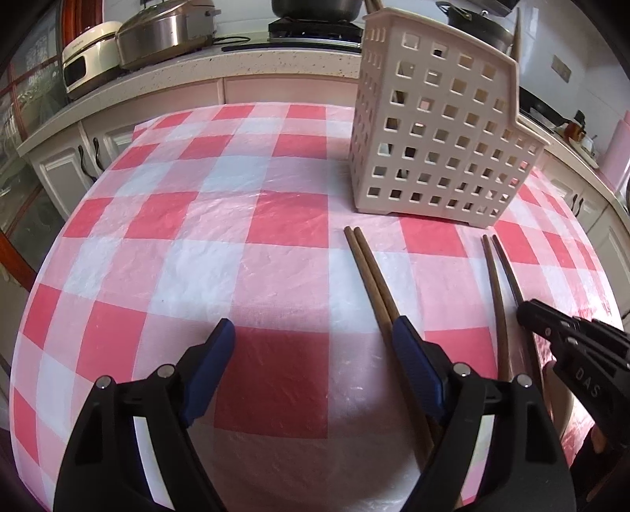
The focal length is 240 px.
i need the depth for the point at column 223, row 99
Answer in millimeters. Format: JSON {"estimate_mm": 329}
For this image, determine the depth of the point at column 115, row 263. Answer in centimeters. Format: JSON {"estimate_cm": 14.2}
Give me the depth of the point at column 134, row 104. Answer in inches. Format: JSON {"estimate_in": 11.5}
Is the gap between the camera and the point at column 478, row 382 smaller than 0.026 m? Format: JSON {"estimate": false}
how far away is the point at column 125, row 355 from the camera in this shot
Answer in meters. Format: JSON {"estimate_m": 0.105}
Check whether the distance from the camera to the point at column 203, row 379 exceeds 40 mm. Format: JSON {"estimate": true}
